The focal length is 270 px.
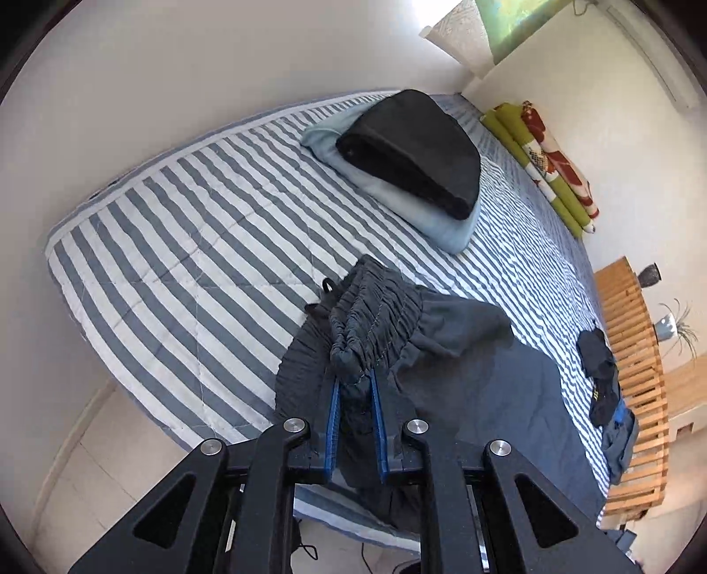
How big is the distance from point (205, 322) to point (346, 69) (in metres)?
0.496

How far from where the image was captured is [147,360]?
0.492 feet

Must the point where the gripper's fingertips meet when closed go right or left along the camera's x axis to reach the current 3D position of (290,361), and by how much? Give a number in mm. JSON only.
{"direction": "left", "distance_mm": 45}

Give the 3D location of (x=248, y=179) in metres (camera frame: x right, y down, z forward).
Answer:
(-0.110, -0.127, 0.245)

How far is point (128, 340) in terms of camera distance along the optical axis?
0.146m

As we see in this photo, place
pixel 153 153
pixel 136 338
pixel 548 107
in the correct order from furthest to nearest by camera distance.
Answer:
pixel 548 107, pixel 153 153, pixel 136 338

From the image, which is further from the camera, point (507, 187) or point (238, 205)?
point (507, 187)

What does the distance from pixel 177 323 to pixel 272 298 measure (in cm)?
8.0

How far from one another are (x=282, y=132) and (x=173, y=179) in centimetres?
16.5

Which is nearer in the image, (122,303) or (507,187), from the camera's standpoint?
(122,303)

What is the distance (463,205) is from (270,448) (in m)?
0.325

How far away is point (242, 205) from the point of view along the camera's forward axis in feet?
0.759

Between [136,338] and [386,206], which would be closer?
[136,338]

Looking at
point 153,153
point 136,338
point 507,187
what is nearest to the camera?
point 136,338

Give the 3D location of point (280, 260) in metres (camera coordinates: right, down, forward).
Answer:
(-0.065, -0.038, 0.230)

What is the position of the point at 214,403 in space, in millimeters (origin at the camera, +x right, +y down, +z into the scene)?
(-99, 70, 165)

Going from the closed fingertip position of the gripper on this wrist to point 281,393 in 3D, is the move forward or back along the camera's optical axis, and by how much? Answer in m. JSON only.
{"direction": "forward", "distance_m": 0.044}

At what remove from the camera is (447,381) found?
21.0cm

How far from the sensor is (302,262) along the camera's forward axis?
24.1 cm

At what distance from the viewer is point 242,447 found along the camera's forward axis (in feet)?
0.223

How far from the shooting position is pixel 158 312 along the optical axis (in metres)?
0.166

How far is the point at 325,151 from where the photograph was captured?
299mm

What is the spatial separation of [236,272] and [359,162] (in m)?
0.203

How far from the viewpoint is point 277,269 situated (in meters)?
0.226

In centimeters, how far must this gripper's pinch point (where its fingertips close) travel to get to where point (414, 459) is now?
6.8

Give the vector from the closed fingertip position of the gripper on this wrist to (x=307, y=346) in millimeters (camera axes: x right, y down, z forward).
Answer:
(-32, -5, 54)

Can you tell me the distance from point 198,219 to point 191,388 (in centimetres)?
14.4
